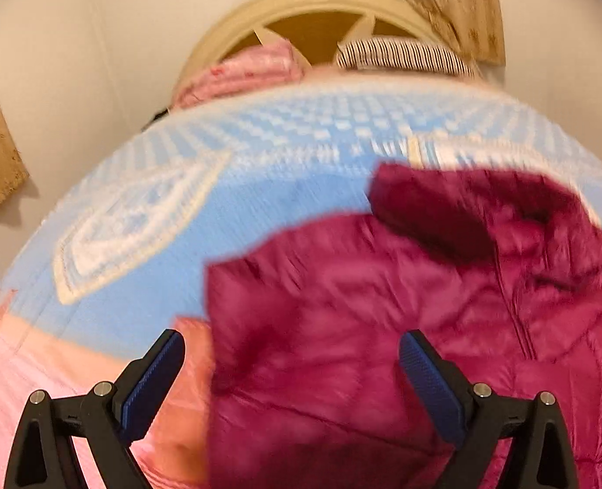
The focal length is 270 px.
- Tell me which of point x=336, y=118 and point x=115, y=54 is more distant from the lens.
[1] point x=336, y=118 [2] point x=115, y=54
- [2] point x=115, y=54
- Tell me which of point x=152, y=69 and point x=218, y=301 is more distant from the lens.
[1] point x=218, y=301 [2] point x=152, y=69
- [2] point x=152, y=69
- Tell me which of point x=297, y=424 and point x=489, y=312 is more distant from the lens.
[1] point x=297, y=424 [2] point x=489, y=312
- [2] point x=489, y=312
